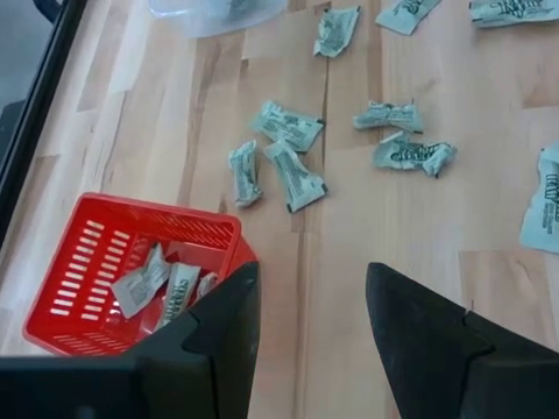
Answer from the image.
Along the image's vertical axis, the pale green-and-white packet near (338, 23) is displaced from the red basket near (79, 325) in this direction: up.
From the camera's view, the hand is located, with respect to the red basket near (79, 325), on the right.
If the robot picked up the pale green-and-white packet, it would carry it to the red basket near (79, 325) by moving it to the left in the frame.
